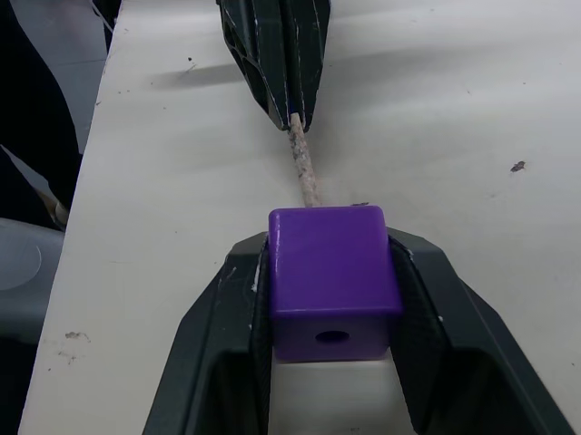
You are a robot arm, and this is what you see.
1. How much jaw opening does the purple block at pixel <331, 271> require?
2.7 centimeters
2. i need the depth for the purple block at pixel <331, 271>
7.7 centimeters
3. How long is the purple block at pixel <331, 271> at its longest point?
3.8 centimeters
